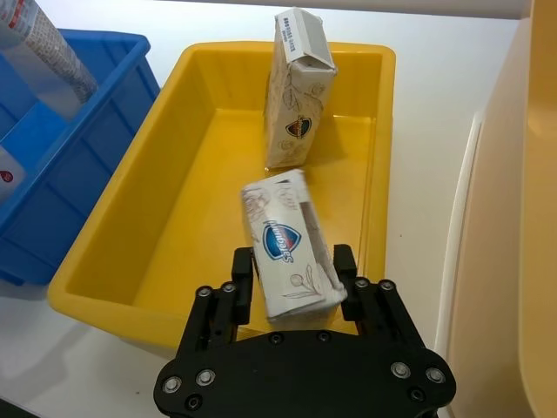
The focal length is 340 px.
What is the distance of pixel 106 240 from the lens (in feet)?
0.707

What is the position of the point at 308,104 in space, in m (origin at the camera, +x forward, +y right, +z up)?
(0.232, 0.019, 0.071)

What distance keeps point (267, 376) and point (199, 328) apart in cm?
3.9

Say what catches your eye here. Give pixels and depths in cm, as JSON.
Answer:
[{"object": "marbled carton", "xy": [287, 244], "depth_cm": 13.8}]

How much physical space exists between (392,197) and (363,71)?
106mm

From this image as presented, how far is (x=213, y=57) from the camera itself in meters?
0.294

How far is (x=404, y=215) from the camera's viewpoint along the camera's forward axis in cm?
27.1

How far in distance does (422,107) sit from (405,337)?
10.44 inches

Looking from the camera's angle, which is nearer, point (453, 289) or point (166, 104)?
point (453, 289)

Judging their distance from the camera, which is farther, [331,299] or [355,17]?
[355,17]

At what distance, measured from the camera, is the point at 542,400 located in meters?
0.201

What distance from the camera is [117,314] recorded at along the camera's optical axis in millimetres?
174

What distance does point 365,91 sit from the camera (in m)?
0.296

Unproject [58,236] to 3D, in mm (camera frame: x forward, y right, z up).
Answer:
(267, -174, -22)

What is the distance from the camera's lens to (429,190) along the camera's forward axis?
11.06 inches

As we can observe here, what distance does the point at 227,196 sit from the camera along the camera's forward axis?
29.1 centimetres

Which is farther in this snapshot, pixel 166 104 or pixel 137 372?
pixel 166 104

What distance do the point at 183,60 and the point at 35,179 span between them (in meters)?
0.147
